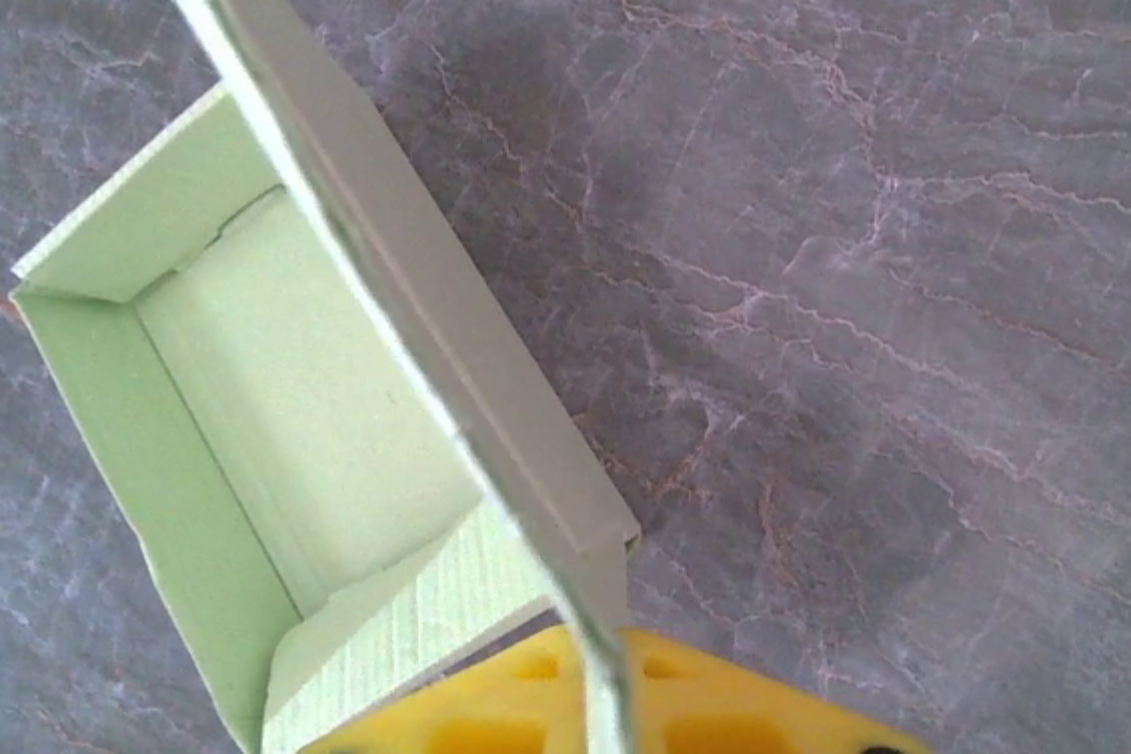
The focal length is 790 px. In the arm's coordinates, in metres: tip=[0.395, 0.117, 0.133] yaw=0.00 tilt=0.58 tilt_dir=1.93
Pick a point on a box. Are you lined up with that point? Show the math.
Box: pixel (347, 469)
Spot straight below the gripper: (703, 543)
Gap right in the picture ≈ -0.102 m
Gap up in the picture ≈ 0.019 m
Picture right, in the arm's axes = (cos(yaw), sin(yaw)) = (cos(0.00), sin(0.00)) = (1.000, 0.000)
Picture up, in the arm's axes = (-sin(yaw), cos(yaw)) = (0.000, 1.000)
Move = gap right × picture right + gap up × picture up = -0.102 × (1.000, 0.000) + 0.019 × (0.000, 1.000) = (-0.102, 0.019) m
Goal = tip + move = (0.395, 0.117) + (-0.102, 0.019) = (0.293, 0.136) m
Length of the move = √((-0.102)² + 0.019²) = 0.104 m
Lined up (within 0.02 m)? 0.104 ≥ 0.02, so no
